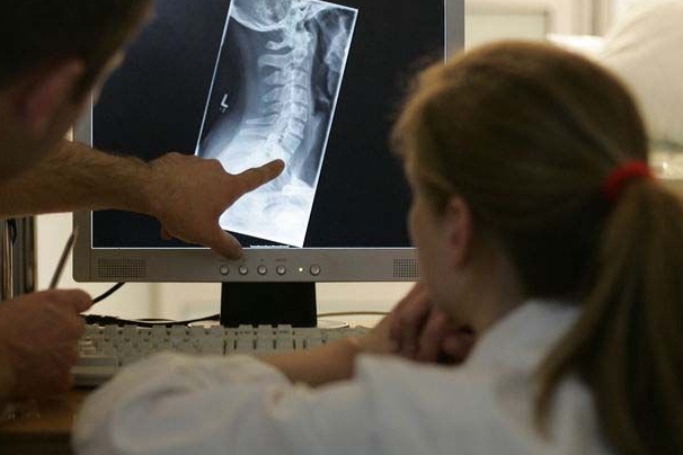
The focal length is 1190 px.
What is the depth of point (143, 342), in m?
1.404
